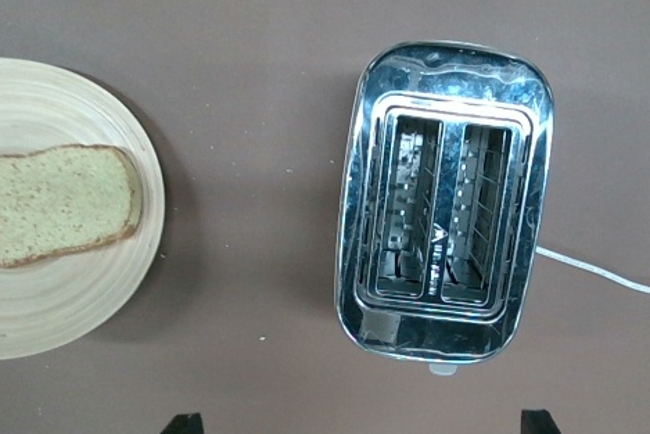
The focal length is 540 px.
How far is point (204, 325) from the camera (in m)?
0.608
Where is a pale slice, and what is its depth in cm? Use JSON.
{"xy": [67, 198], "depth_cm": 56.5}
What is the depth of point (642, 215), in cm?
58.8
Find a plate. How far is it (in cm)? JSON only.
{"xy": [14, 106], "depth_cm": 54.1}
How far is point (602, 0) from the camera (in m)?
0.550
